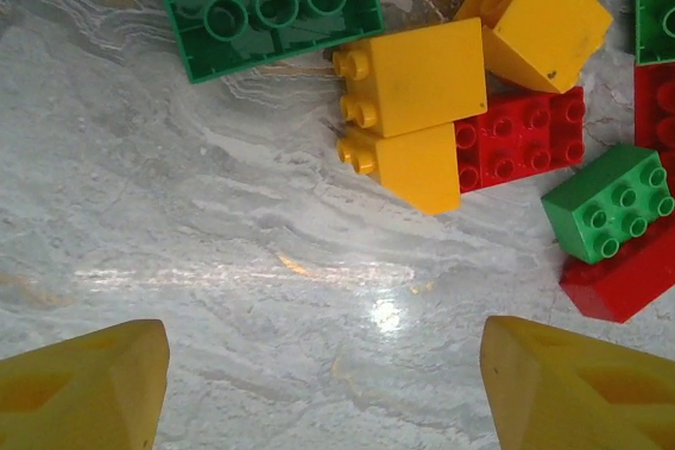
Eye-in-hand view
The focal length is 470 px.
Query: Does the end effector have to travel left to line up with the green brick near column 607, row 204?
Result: No.
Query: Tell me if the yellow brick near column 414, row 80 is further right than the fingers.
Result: Yes.
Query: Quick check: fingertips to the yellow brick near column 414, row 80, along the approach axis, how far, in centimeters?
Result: Around 7.7 cm forward.
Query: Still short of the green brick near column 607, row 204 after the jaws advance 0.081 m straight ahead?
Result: Yes.
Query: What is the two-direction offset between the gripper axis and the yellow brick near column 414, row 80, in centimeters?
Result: It's 2.9 cm right and 3.3 cm up.
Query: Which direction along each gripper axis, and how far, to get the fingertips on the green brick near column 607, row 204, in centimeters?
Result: The gripper should go 12.3 cm right, 2.8 cm down and 10.6 cm forward.
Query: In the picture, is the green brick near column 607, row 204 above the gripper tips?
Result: Yes.
